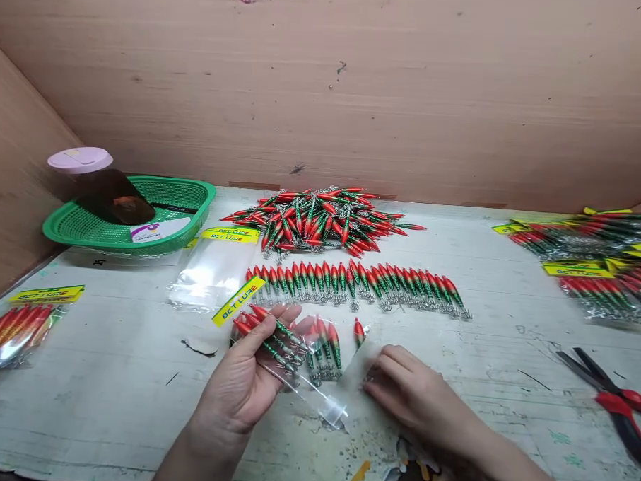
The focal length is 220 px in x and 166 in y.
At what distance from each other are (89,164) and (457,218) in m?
0.77

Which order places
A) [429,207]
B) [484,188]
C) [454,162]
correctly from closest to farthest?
1. [454,162]
2. [484,188]
3. [429,207]

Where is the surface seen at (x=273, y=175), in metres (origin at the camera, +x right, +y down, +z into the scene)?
(-0.105, -0.191, 0.484)

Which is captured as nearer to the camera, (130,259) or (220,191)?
(130,259)

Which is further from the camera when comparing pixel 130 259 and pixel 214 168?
pixel 214 168

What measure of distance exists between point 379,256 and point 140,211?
543mm

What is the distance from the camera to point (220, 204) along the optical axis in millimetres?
531

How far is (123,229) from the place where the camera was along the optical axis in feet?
1.50

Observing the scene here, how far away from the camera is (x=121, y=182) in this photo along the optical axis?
40.1 cm

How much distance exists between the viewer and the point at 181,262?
0.41 meters

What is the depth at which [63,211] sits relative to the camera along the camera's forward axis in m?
0.37

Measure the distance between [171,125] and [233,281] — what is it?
0.40 metres

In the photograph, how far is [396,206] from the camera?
1.934ft

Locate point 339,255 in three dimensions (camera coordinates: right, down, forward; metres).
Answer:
(0.037, 0.042, 0.469)

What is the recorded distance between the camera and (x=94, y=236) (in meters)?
0.42

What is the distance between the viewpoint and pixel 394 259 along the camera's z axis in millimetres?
484

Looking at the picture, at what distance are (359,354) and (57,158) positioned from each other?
2.043ft

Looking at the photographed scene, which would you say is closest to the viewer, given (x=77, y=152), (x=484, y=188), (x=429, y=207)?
(x=77, y=152)

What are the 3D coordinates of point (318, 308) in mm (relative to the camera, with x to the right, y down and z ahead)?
(-5, 153, 376)

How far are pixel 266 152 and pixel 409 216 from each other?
38.7cm

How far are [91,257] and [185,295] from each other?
0.25 m

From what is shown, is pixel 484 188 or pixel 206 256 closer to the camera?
pixel 206 256

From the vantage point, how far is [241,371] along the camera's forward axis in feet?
0.65
